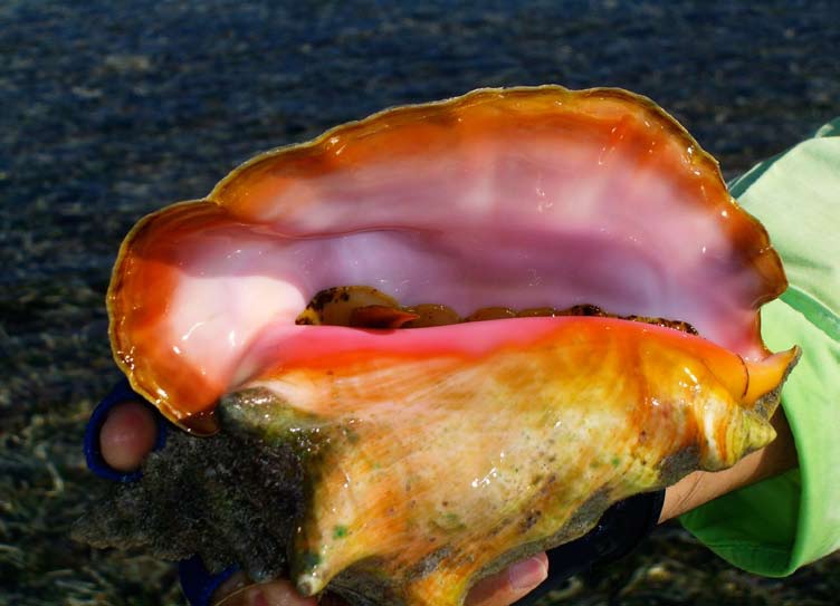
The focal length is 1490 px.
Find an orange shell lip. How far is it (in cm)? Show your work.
Location: (448, 225)
Opposite edges: (113, 287), (722, 192)
Span in the image = √((722 − 113)² + (287 − 192)²) = 616 px
Actual span ≈ 18.3 cm
Depth = focal length × actual span ÷ span in the image = 1490 × 18.3 ÷ 616 = 44.3 cm
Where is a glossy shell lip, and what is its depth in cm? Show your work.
Location: (375, 147)
Opposite edges: (118, 259), (699, 147)
Span in the image = √((699 − 118)² + (259 − 147)²) = 592 px
Actual span ≈ 16.7 cm
Depth = focal length × actual span ÷ span in the image = 1490 × 16.7 ÷ 592 = 42.0 cm
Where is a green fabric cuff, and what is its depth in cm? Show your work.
Location: (811, 386)
Opposite edges: (778, 574), (821, 128)
Span in the image = √((821 − 778)² + (574 − 128)²) = 448 px
Actual span ≈ 16.7 cm
Depth = focal length × actual span ÷ span in the image = 1490 × 16.7 ÷ 448 = 55.5 cm
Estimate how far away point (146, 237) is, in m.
0.417
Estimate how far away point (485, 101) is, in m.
0.415
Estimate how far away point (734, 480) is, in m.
0.554
